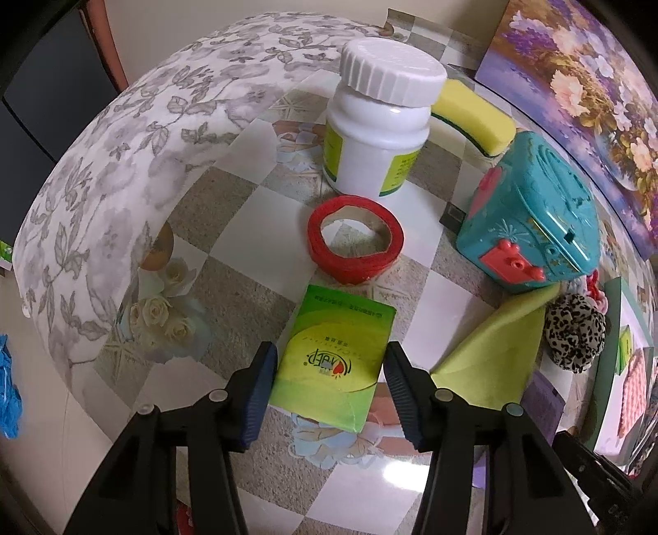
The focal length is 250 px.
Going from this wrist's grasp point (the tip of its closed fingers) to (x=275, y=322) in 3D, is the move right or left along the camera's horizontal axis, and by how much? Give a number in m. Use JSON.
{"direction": "left", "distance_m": 0.030}

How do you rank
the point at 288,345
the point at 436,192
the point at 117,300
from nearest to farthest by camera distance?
1. the point at 288,345
2. the point at 117,300
3. the point at 436,192

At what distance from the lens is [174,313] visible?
140mm

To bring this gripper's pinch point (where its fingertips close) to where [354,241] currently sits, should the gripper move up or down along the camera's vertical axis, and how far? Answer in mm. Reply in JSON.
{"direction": "up", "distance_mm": 61}

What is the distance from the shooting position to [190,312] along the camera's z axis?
14.1 cm

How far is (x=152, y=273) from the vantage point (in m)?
0.145

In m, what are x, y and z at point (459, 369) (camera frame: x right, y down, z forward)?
(0.085, 0.056, 0.140)

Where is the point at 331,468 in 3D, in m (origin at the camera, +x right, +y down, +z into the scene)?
(0.002, 0.112, 0.123)

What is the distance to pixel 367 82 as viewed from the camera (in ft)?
0.263

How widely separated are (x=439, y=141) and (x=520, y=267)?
14.3 cm

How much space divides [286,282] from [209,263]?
0.052m

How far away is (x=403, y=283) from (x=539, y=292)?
99 mm

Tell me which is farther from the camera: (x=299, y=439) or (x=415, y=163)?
(x=415, y=163)

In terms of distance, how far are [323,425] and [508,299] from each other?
0.157 meters

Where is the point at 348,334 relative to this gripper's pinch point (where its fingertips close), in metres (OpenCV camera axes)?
(0.010, -0.011, -0.017)

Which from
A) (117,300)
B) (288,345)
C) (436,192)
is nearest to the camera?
(288,345)

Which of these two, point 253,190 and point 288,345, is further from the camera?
point 253,190

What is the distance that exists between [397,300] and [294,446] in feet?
0.357

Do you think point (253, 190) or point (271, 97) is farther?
point (271, 97)

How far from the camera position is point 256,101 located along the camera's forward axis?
0.633ft

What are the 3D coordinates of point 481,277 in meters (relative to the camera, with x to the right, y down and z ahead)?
(0.113, -0.004, 0.161)

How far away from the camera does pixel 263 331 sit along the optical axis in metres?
0.142

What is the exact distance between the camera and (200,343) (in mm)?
137

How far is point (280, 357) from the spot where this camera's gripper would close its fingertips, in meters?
0.029

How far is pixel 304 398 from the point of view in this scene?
0.104 meters

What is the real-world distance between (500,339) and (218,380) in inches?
7.28

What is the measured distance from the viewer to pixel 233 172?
0.553 feet
